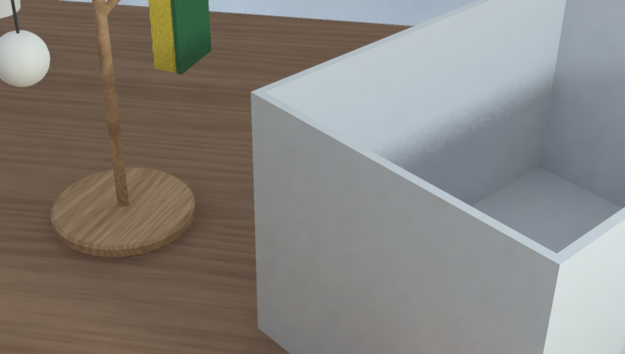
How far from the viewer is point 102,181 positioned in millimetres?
947

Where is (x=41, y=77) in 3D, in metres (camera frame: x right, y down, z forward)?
(-0.206, -0.075, 0.730)

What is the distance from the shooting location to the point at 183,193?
0.931m

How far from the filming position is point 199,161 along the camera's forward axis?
39.59 inches

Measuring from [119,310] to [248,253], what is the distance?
0.131 m

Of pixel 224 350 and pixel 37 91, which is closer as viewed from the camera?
pixel 224 350

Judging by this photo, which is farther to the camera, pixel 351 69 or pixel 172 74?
pixel 172 74

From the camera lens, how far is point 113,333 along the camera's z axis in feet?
2.573

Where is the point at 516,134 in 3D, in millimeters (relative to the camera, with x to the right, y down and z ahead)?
(199, -41, 937)

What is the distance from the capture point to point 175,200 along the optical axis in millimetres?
920

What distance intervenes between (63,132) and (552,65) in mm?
525

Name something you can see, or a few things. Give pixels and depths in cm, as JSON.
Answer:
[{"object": "ball", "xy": [23, 58], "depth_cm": 71.0}]

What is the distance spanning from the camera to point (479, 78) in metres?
0.850

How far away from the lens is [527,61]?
89.4 cm

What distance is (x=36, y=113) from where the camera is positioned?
3.574 ft

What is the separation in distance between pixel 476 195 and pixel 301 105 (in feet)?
0.962

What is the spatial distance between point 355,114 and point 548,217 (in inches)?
10.72
